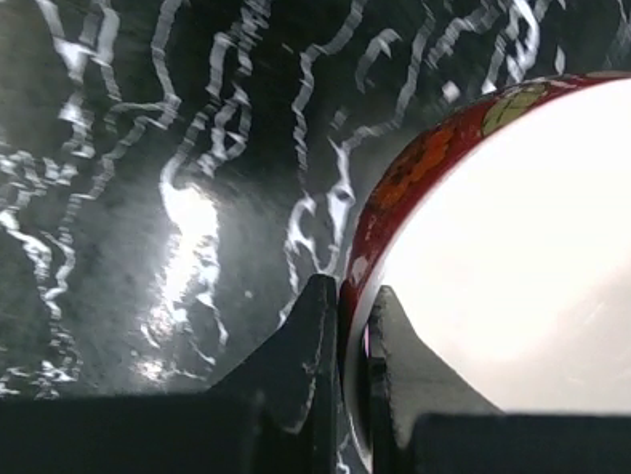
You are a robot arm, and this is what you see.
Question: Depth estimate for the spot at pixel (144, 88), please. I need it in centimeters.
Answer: 22.8

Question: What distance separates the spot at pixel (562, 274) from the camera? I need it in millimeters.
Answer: 165

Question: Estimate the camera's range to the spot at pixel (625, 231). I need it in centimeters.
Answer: 15.8

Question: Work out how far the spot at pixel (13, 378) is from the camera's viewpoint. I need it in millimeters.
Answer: 248

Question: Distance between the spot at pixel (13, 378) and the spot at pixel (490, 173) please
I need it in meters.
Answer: 0.198

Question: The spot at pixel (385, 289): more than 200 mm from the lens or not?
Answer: no

